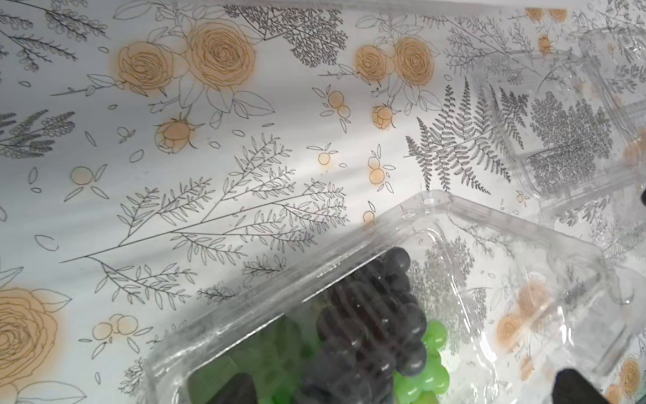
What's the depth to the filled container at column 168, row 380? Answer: about 0.235 m
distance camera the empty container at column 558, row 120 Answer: about 0.352 m
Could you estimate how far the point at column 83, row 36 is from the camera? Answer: about 0.227 m
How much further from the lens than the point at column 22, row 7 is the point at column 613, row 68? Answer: about 0.172 m
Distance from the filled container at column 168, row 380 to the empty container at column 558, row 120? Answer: about 0.392 m
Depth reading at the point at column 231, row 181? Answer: about 0.249 m
